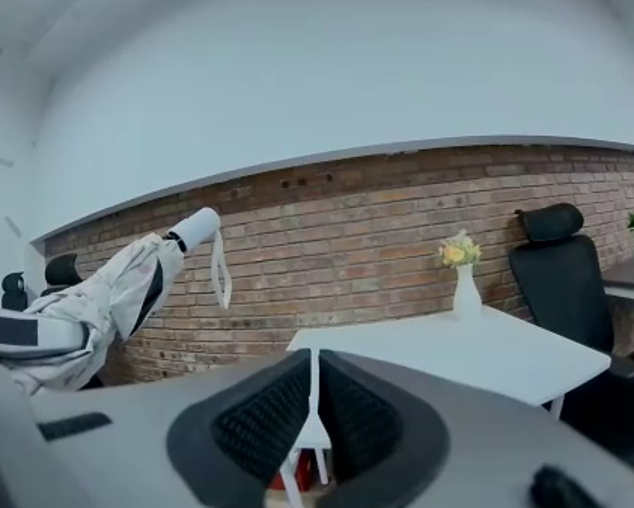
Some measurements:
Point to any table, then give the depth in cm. column 463, row 350, 54.8 cm
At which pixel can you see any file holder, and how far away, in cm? file holder not visible
